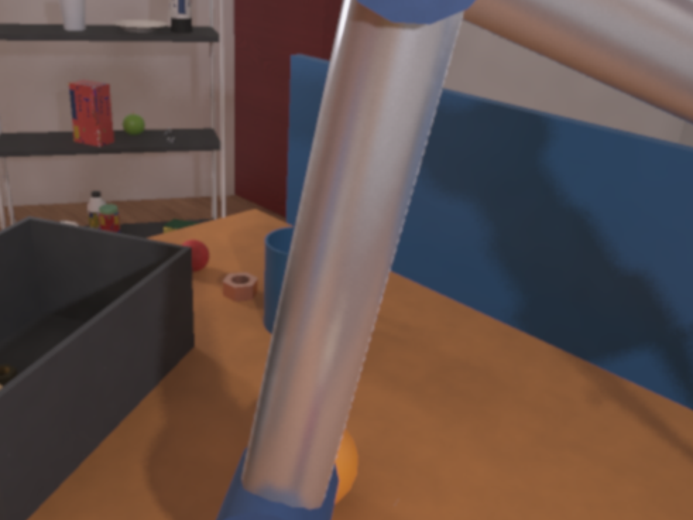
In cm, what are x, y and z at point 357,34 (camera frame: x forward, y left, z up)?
(29.7, -0.4, 9.0)

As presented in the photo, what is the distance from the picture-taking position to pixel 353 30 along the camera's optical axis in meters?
0.298

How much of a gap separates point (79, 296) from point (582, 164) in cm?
59.4

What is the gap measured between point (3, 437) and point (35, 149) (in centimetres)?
170.6

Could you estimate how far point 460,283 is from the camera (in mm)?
1038

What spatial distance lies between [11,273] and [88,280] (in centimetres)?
7.9

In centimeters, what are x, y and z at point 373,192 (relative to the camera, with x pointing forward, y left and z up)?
(31.9, -1.2, 2.9)

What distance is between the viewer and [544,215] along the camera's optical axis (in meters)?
0.916

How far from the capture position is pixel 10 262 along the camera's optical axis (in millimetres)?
781

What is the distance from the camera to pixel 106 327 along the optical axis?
2.057 feet

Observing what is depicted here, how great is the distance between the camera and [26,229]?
79.7 centimetres

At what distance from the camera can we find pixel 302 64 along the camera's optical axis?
115.0cm

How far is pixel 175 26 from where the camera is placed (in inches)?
81.26

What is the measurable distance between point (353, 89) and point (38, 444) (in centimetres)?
41.2

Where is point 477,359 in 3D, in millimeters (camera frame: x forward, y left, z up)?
(823, -146, -111)

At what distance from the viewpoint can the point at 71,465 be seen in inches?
24.03
